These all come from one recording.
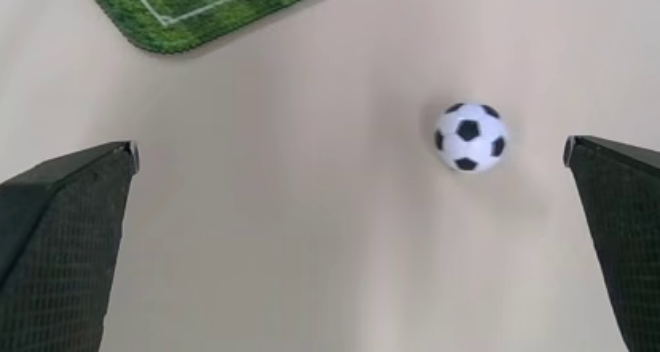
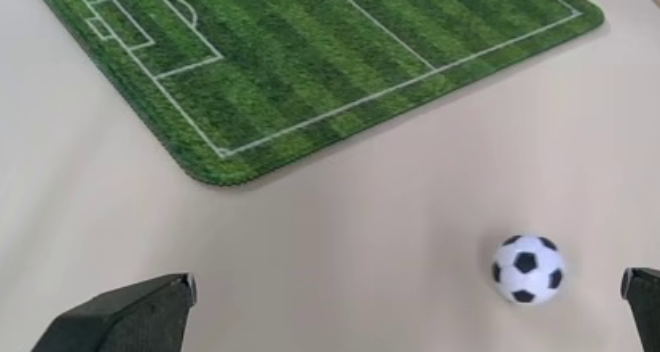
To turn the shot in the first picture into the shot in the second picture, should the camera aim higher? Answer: yes
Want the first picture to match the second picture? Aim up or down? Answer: up
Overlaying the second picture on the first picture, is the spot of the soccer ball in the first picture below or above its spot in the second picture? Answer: above
